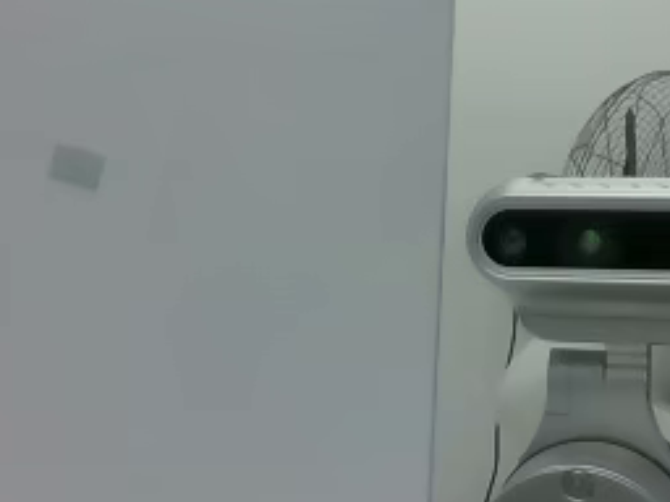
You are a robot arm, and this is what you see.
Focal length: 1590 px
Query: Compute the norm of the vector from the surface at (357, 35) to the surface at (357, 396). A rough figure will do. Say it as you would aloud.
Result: nineteen centimetres
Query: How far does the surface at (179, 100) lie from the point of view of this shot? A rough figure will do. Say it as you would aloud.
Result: eighty-four centimetres
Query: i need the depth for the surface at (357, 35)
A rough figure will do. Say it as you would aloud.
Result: eighty-three centimetres
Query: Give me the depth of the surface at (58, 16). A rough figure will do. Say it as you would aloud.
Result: eighty-four centimetres
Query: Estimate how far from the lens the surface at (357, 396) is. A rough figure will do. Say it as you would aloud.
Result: eighty-four centimetres
